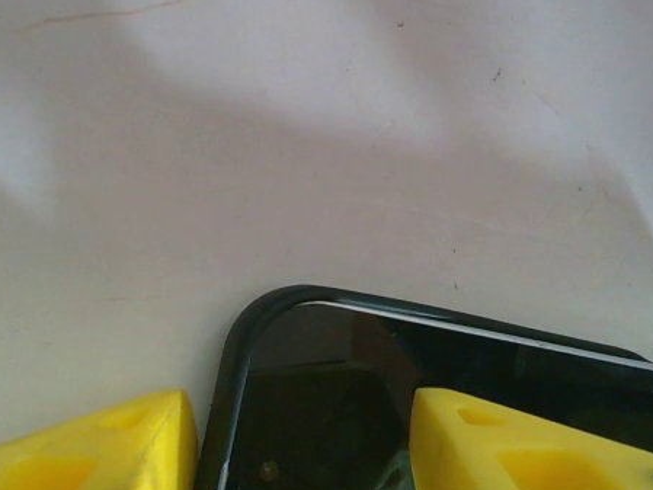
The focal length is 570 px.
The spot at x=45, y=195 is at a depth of 0.088 metres.
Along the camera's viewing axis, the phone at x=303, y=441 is 0.105 metres out.
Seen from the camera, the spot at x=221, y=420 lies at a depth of 0.097 metres.
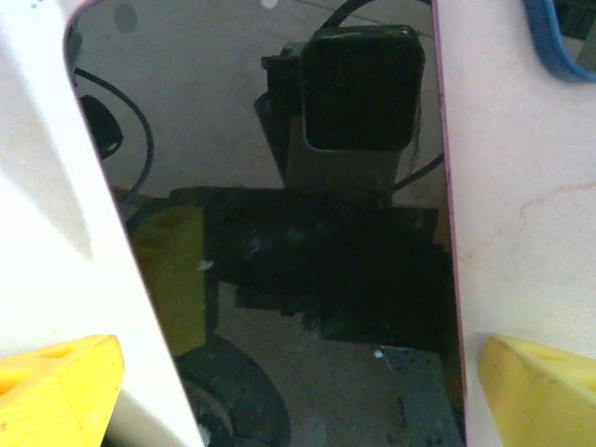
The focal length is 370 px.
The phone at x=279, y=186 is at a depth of 0.087 metres.
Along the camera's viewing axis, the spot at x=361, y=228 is 0.088 metres out.
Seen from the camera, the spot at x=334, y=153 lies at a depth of 0.083 metres.
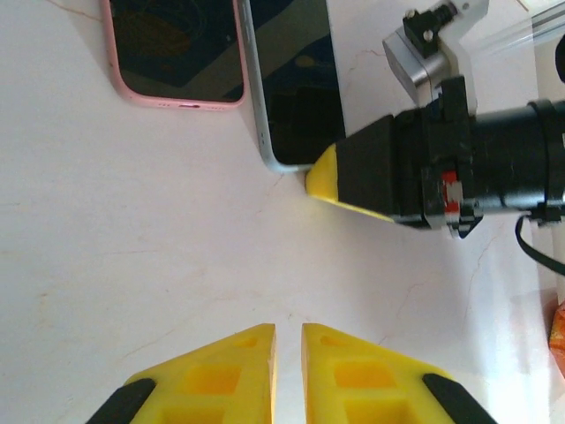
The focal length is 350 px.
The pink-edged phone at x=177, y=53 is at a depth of 0.182 metres.
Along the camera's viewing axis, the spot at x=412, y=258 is 0.312 metres out.
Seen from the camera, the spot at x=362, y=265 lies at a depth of 0.270 metres.
